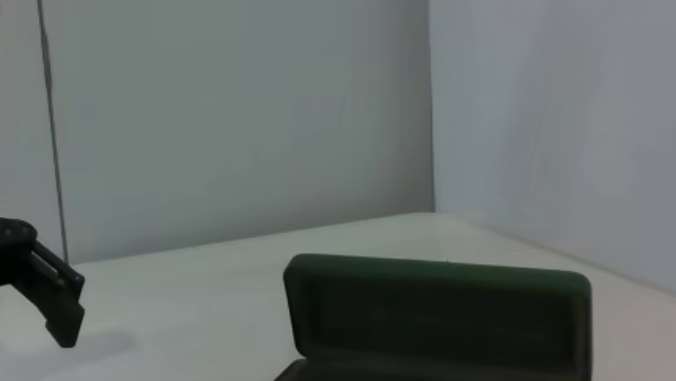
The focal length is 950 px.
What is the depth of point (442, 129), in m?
0.921
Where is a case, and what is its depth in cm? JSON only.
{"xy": [428, 369], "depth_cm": 52.8}
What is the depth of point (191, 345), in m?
0.621
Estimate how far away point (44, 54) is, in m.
0.807
